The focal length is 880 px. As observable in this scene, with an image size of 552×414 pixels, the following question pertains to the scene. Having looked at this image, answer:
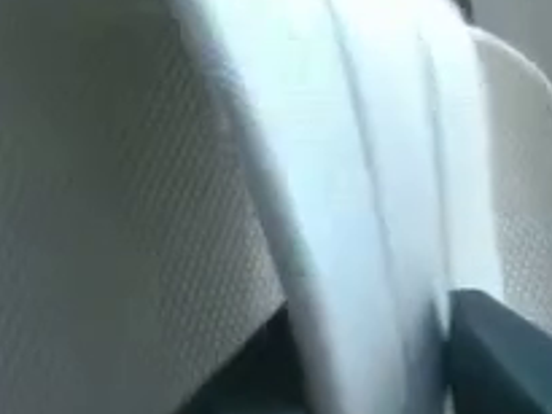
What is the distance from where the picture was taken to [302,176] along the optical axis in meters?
0.082

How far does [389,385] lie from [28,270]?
0.204 ft

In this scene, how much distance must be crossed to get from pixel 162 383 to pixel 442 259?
49 millimetres

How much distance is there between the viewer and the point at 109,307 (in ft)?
0.428

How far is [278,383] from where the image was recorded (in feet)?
0.256

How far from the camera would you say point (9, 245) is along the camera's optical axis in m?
0.127

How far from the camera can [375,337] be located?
8.6 centimetres

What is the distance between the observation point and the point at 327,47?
0.302ft

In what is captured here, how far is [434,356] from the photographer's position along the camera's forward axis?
0.098m

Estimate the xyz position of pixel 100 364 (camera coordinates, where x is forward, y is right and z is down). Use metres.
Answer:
(0.130, -0.025, 0.023)

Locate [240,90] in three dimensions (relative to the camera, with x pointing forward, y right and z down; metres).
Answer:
(0.079, -0.003, -0.011)

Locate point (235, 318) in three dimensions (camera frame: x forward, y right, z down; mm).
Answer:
(131, -6, 16)

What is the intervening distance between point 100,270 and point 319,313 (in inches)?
2.31

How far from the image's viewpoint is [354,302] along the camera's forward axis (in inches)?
3.29

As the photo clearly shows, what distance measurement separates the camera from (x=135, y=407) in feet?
0.430
